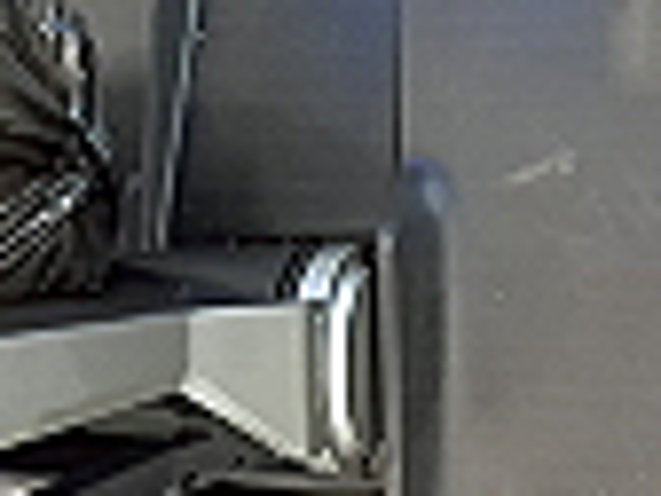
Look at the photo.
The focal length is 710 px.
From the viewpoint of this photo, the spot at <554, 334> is 377 millimetres away.
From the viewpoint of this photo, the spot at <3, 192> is 321 millimetres away.
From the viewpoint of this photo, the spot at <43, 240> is 334 millimetres away.
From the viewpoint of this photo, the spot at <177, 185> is 514 millimetres away.
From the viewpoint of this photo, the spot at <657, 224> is 366 millimetres away.
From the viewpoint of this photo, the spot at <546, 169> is 388 millimetres away.
